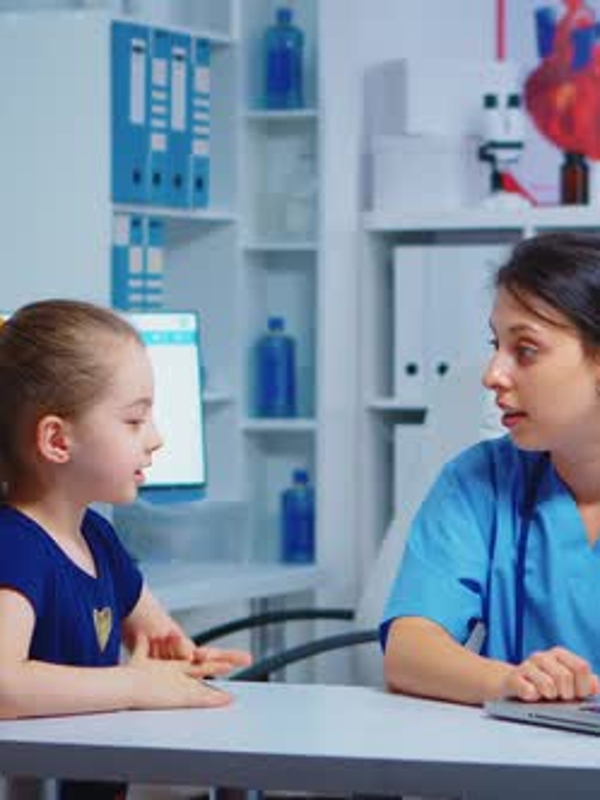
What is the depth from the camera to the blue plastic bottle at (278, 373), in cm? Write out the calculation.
Opposite edges: (275, 316), (275, 418)
Actual span across the view ≈ 26.0 cm
Apparent span = 418 − 316 = 102 px
Focal length ≈ 1960 px
Depth = focal length × actual span ÷ apparent span = 1960 × 26.0 ÷ 102 = 499.6 cm
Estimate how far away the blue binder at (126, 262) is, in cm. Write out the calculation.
Opposite edges: (127, 213), (128, 310)
Actual span across the view ≈ 22.0 cm
Apparent span = √((128 − 127)² + (310 − 213)²) = 97 px
Depth = focal length × actual span ÷ apparent span = 1960 × 22.0 ÷ 97 = 444.5 cm
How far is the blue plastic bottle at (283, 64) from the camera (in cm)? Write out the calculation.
Opposite edges: (283, 5), (283, 110)
Actual span across the view ≈ 26.4 cm
Apparent span = 110 − 5 = 105 px
Depth = focal length × actual span ÷ apparent span = 1960 × 26.4 ÷ 105 = 492.8 cm
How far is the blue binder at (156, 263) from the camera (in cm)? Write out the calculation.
Opposite edges: (156, 219), (153, 308)
Actual span across the view ≈ 20.6 cm
Apparent span = √((156 − 153)² + (308 − 219)²) = 89 px
Depth = focal length × actual span ÷ apparent span = 1960 × 20.6 ÷ 89 = 453.7 cm
